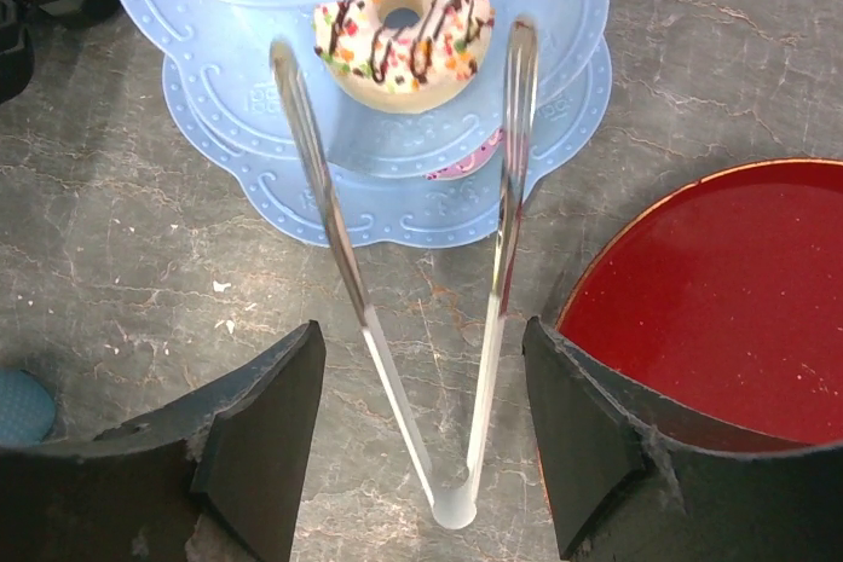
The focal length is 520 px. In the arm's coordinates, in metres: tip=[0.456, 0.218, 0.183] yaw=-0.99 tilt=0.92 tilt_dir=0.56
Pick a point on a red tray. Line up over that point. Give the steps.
Red tray: at (757, 300)
Going straight down, the gripper lands at: (421, 312)
Error right in the image ≈ 0.203 m
Error up in the image ≈ 0.007 m
Image right, in the arm's axes = (cos(yaw), sin(yaw)) = (cos(-0.99), sin(-0.99)) = (0.549, -0.836)
Image up, in the arm's axes = (-sin(yaw), cos(yaw)) = (0.836, 0.549)
Move = error right · image right + error up · image up = 0.203 · (0.549, -0.836) + 0.007 · (0.836, 0.549) = (0.117, -0.166) m
Goal = tip + move = (0.456, 0.218) + (0.117, -0.166) = (0.573, 0.052) m
Length of the move = √(0.117² + (-0.166)²) = 0.203 m
Lined up before the move (within 0.02 m)? 0.203 ≥ 0.02, so no
